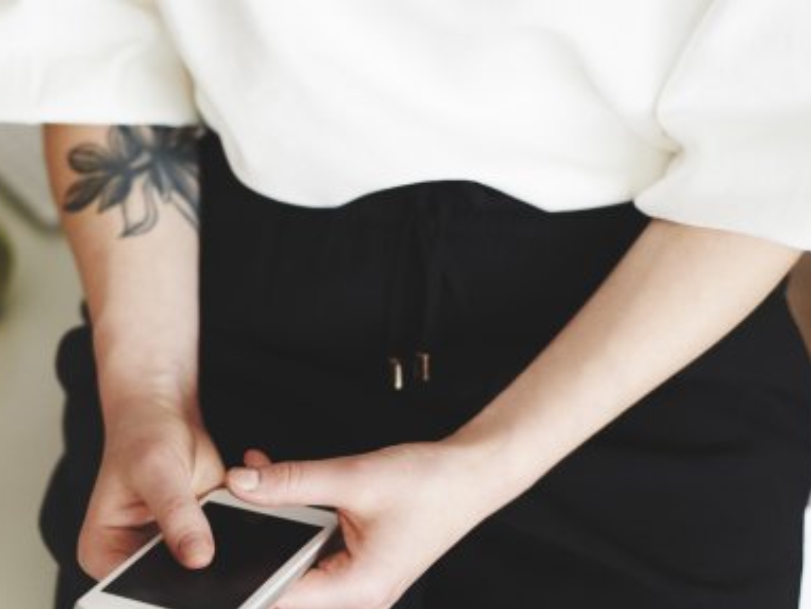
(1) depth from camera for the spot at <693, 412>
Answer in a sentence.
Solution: Along the camera's viewing axis, the spot at <693, 412> is 953 millimetres out.
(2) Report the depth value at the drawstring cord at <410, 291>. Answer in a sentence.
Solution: The image puts the drawstring cord at <410, 291> at a depth of 967 millimetres.
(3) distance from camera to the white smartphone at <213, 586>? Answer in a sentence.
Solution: Looking through the camera, the white smartphone at <213, 586> is about 853 millimetres away.
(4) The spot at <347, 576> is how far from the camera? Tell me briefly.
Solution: The depth of the spot at <347, 576> is 887 millimetres.
